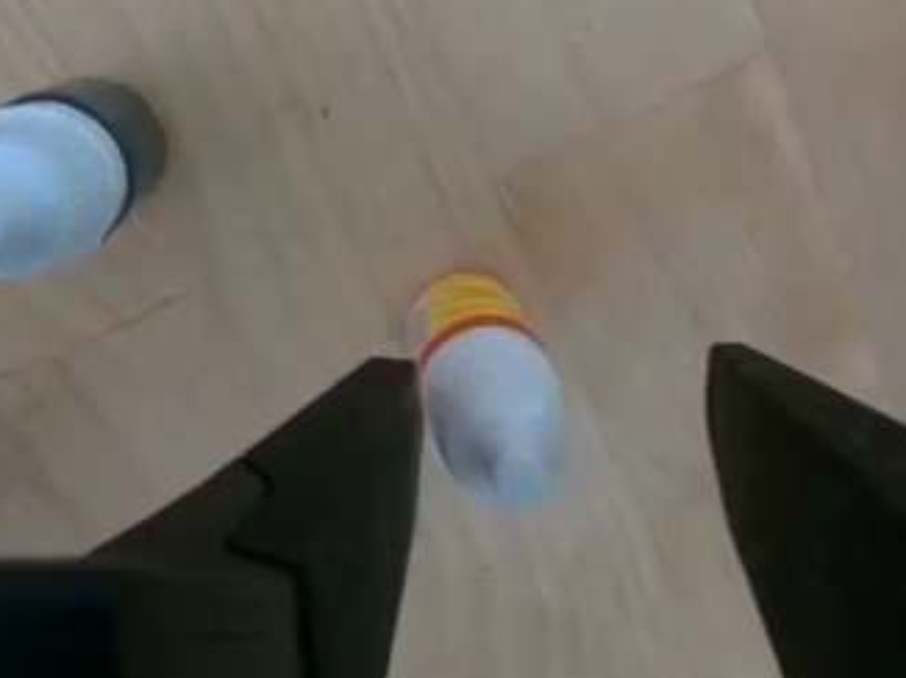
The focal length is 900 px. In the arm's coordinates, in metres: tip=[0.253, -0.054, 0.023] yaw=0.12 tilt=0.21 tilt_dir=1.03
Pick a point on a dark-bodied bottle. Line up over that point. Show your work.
Dark-bodied bottle: pixel (34, 179)
Going straight down, the gripper lands at: (523, 311)
Gap right in the image ≈ -0.056 m
Gap up in the image ≈ 0.027 m
Image right, in the arm's axes = (cos(yaw), sin(yaw)) = (cos(0.12), sin(0.12)) = (0.993, 0.120)
Image up, in the arm's axes = (-sin(yaw), cos(yaw)) = (-0.120, 0.993)
Move = gap right × image right + gap up × image up = -0.056 × (0.993, 0.120) + 0.027 × (-0.120, 0.993) = (-0.059, 0.020) m
Target = tip + move = (0.253, -0.054) + (-0.059, 0.020) = (0.194, -0.034) m
Distance to move = √((-0.059)² + 0.020²) = 0.062 m
Lined up before the move (within 0.02 m)? 0.062 ≥ 0.02, so no
